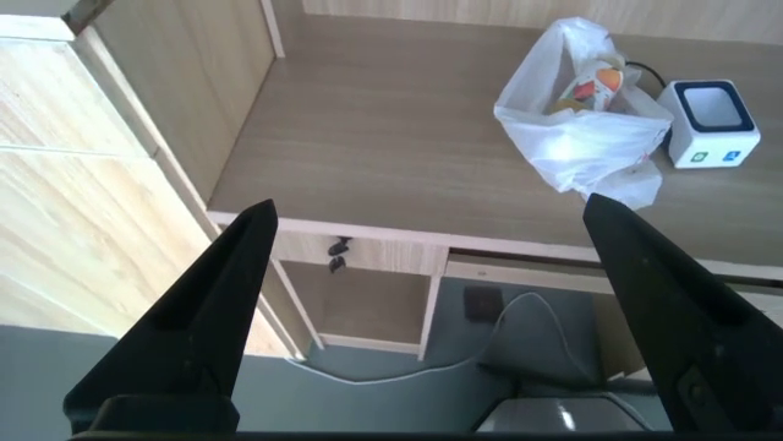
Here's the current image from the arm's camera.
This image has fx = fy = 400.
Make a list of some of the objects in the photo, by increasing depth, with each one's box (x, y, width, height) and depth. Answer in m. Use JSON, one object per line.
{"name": "light wood cabinet", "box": [0, 0, 783, 359], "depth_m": 0.376}
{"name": "white plastic bag", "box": [494, 18, 179, 191], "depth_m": 0.440}
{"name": "snack package", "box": [551, 55, 74, 58], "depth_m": 0.558}

